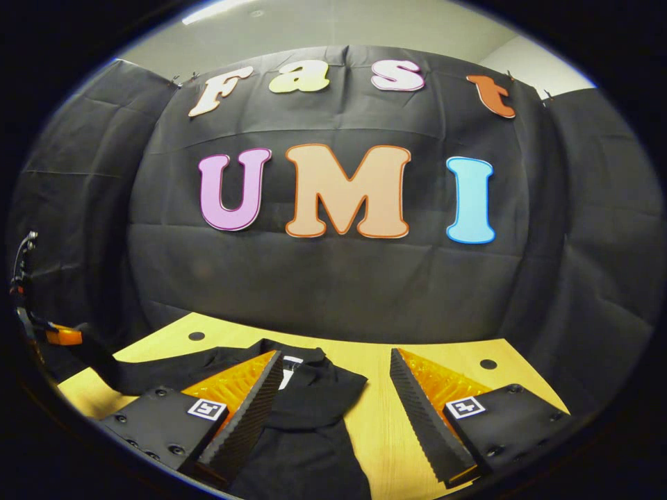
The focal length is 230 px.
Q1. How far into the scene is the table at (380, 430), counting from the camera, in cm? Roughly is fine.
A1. I'd say 26 centimetres.

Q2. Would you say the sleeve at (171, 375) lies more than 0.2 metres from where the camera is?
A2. yep

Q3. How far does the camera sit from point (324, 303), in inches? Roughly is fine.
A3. 26 inches, roughly.

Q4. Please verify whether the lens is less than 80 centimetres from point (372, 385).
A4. yep

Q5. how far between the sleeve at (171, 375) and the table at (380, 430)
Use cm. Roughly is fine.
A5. ~46 centimetres

